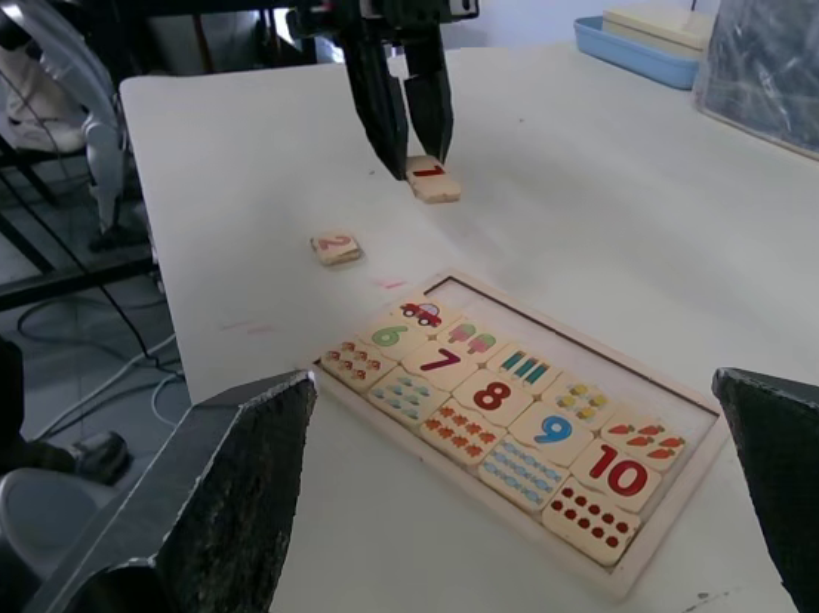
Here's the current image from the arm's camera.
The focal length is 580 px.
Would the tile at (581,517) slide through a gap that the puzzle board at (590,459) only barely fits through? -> yes
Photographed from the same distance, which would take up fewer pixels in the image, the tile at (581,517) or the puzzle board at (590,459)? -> the tile
